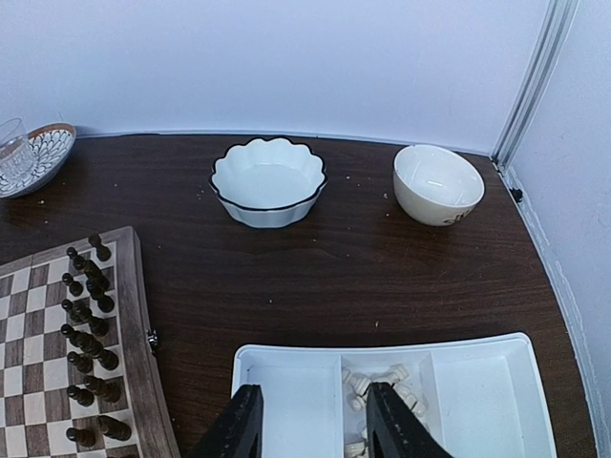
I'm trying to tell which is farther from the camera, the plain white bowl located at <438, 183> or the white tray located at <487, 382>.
The plain white bowl, by depth.
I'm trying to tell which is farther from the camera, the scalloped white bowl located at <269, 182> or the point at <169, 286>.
The scalloped white bowl located at <269, 182>, by depth.
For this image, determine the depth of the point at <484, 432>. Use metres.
I'd estimate 0.225 m.
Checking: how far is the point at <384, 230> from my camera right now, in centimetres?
38.7 cm, roughly.
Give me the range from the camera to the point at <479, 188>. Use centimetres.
35.6 cm or so.
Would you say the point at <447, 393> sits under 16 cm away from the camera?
no
